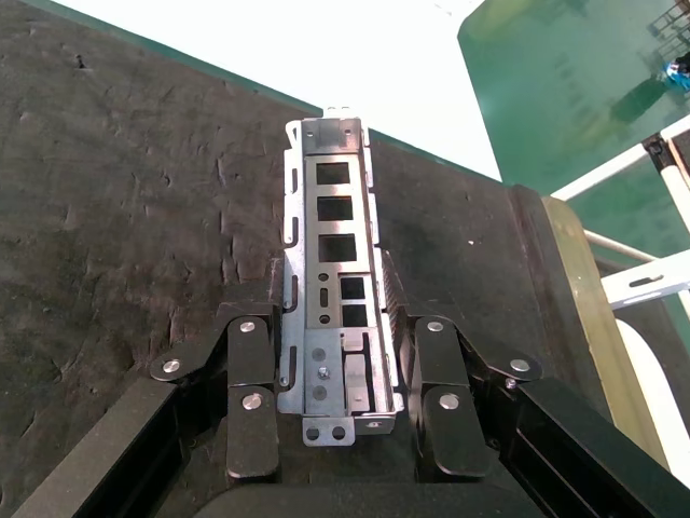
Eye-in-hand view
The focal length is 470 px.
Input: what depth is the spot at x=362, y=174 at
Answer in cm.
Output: Around 18.0 centimeters.
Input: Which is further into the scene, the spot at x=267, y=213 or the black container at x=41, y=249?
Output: The spot at x=267, y=213.
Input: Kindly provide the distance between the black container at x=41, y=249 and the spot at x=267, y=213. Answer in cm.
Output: Around 8.4 centimeters.
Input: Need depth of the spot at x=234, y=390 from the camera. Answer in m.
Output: Around 0.095 meters.
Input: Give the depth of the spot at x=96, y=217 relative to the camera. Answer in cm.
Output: Around 14.6 centimeters.
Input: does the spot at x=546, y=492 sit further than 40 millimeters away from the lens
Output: Yes.
